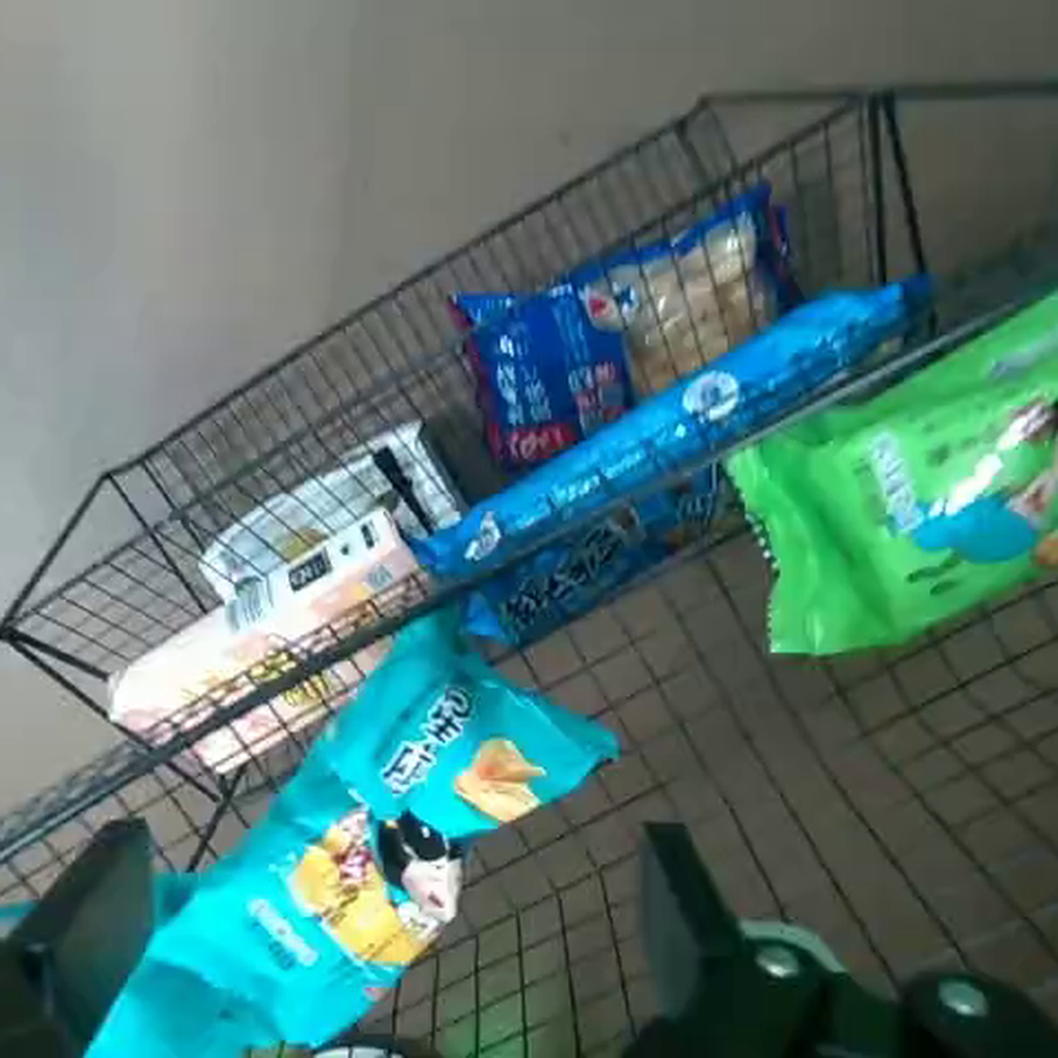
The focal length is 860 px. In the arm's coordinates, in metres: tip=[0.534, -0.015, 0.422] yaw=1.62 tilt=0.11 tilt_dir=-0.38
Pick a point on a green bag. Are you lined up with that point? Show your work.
Green bag: pixel (975, 486)
Spot straight below the gripper: (413, 763)
Offset right in the picture: about 0.109 m
Offset up in the picture: about 0.060 m
Picture right, in the arm's axes = (cos(yaw), sin(yaw)) = (cos(1.62), sin(1.62)) = (-0.049, 0.999)
Picture up, in the arm's axes = (-sin(yaw), cos(yaw)) = (-0.999, -0.049)
Move = offset right * picture right + offset up * picture up = 0.109 * (-0.049, 0.999) + 0.060 * (-0.999, -0.049) = (-0.065, 0.106) m
Goal = tip + move = (0.534, -0.015) + (-0.065, 0.106) = (0.469, 0.091) m
Length of the move = sqrt((-0.065)^2 + 0.106^2) = 0.124 m
Lined up (within 0.02 m)? 0.124 >= 0.02, so no
